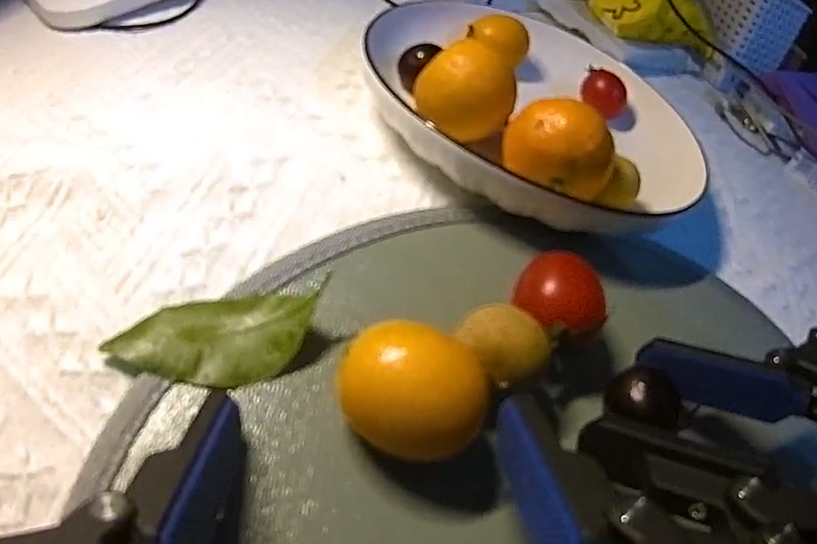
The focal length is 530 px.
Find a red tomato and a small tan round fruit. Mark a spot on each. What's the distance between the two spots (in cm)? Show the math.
Red tomato: pixel (558, 290), depth ≈ 14.4 cm
Small tan round fruit: pixel (506, 337), depth ≈ 13.1 cm
Offset in the image plane ≈ 2.2 cm
Depth offset = 14.4 - 13.1 = 1.3 cm
Straight-line distance = √(offset in the image plane² + depth offset²) = √(2.2² + 1.3²) = 2.6 cm
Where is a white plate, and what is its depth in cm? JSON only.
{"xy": [654, 138], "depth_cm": 24.7}
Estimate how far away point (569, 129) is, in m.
0.171
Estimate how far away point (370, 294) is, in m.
0.162
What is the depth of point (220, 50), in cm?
24.2
